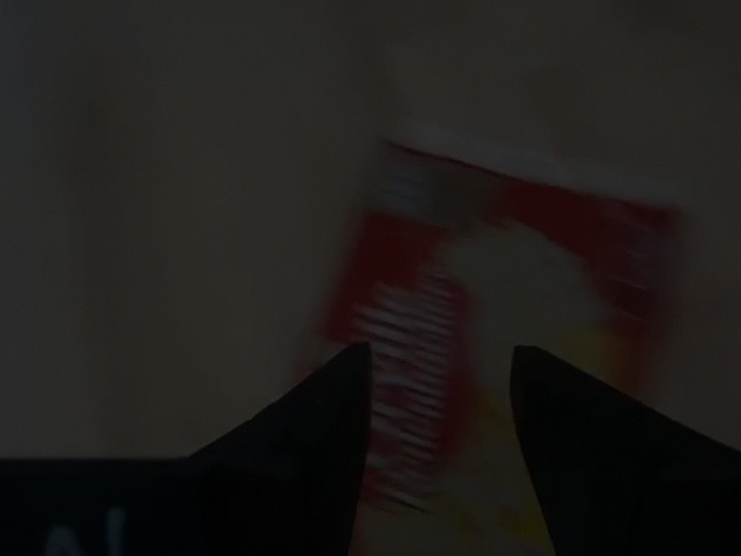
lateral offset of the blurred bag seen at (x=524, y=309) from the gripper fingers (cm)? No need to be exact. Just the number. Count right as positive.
3
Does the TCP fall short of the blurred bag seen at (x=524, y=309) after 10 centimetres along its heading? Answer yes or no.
no
